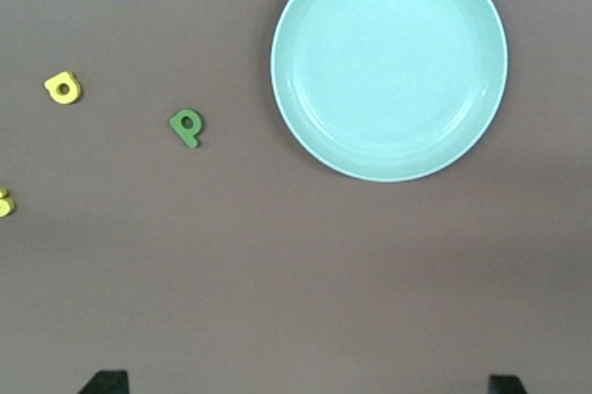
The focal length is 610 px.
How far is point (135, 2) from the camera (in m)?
0.514
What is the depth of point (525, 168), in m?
0.560
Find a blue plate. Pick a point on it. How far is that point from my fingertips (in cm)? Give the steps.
Where the fingertips would meet: pixel (314, 388), depth ≈ 16.4 cm
Blue plate: pixel (390, 43), depth ≈ 52.4 cm
Ahead = object depth - fingertip depth = 52.4 - 16.4 = 36.0 cm
Right of the fingertips ≈ 4.2 cm
Down from the fingertips ≈ -16.7 cm
Distance = sqrt(ahead^2 + right^2 + down^2) = sqrt(36.0^2 + 4.2^2 + (-16.7)^2) = 39.9 cm
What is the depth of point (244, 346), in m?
0.599
